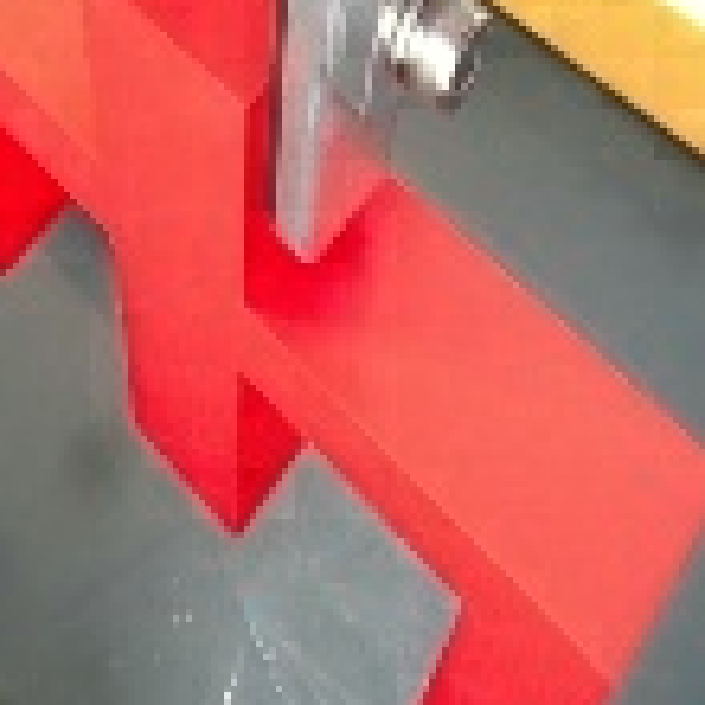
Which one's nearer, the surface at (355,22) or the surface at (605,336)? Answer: the surface at (355,22)
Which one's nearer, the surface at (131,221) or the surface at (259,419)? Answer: the surface at (131,221)
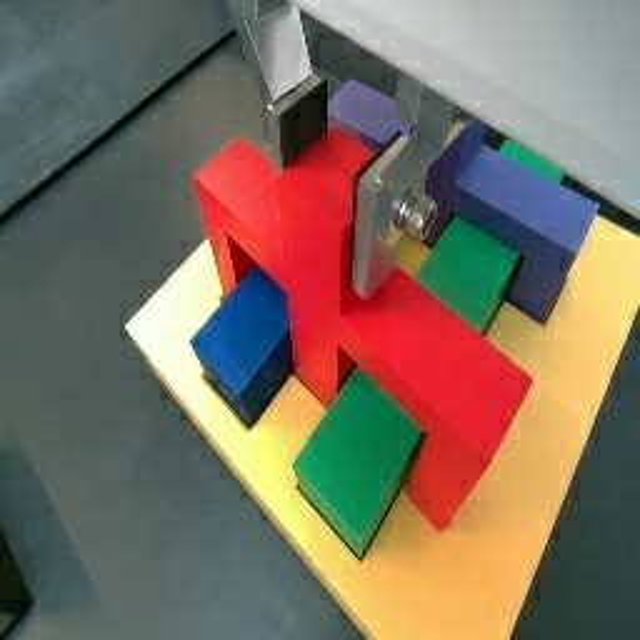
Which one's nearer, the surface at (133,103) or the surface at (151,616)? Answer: the surface at (151,616)
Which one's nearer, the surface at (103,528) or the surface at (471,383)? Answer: the surface at (471,383)
